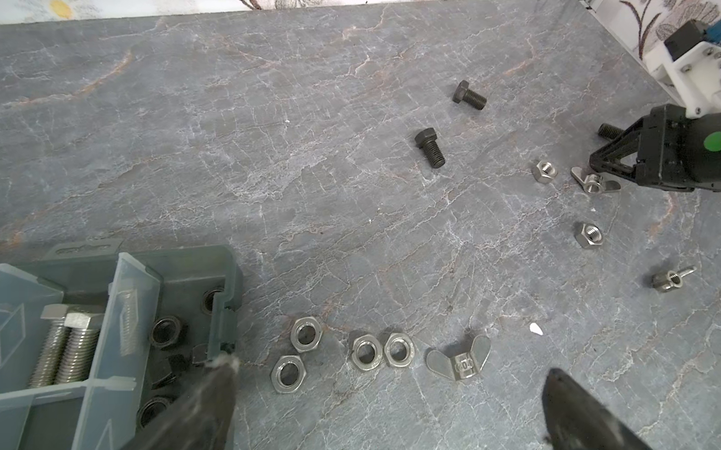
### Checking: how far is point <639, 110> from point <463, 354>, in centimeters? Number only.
45.5

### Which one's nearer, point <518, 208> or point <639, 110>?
point <518, 208>

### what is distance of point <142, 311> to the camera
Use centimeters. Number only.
24.1

